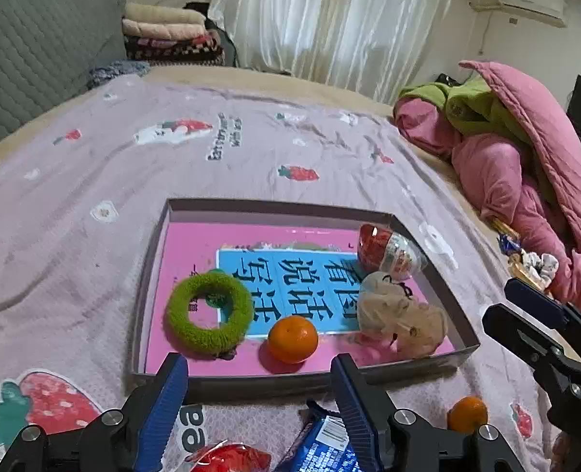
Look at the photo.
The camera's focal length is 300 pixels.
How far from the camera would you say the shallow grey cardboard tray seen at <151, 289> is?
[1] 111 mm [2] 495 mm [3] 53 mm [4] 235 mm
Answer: 4
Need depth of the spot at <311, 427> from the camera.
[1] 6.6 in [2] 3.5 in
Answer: 1
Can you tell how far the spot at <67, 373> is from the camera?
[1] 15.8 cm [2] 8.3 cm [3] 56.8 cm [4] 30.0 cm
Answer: 1
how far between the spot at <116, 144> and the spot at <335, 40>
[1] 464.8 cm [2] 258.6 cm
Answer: 2
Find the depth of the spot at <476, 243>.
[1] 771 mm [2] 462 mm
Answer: 2
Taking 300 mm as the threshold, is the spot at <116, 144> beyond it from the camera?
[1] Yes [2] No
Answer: 1
